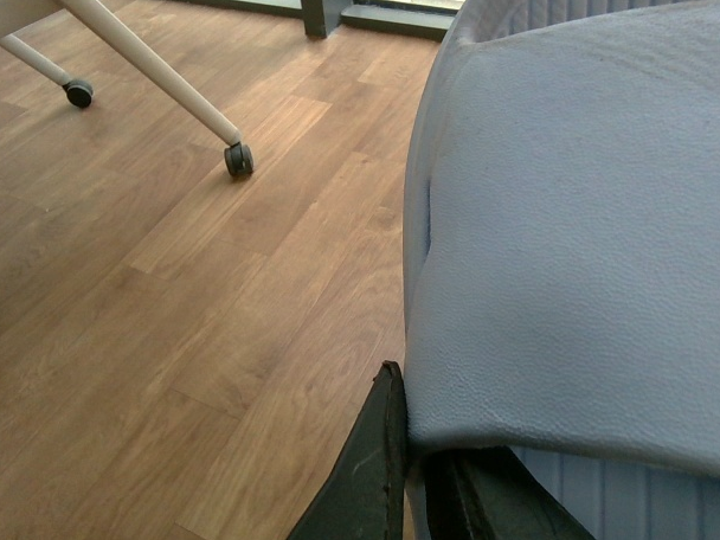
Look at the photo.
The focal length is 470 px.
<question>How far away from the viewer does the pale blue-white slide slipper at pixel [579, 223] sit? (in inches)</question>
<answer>2.9 inches</answer>
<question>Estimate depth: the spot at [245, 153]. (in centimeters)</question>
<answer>85.2 centimeters</answer>
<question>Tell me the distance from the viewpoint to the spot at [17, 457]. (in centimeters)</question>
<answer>55.7 centimeters</answer>
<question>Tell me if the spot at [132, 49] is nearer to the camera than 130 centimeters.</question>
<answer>yep</answer>
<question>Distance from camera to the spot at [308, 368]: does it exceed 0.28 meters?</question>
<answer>yep</answer>
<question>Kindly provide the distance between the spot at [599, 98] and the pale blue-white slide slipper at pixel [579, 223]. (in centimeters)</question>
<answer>3.1 centimeters</answer>
